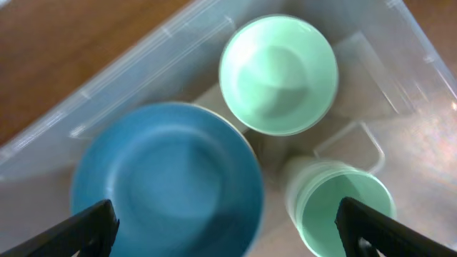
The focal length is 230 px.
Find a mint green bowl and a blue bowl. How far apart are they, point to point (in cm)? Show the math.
Mint green bowl: pixel (278, 68), depth ≈ 28.2 cm
Blue bowl: pixel (168, 163), depth ≈ 29.3 cm
Gap in the image plane ≈ 18.0 cm
Depth gap = 29.3 - 28.2 = 1.1 cm
Total distance = sqrt(gap in the image plane^2 + depth gap^2) = sqrt(18.0^2 + 1.1^2) = 18.0 cm
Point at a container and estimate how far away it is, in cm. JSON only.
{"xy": [384, 131], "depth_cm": 30.7}
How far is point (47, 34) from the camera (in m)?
0.312
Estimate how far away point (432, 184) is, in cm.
31.0
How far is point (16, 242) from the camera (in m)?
0.330
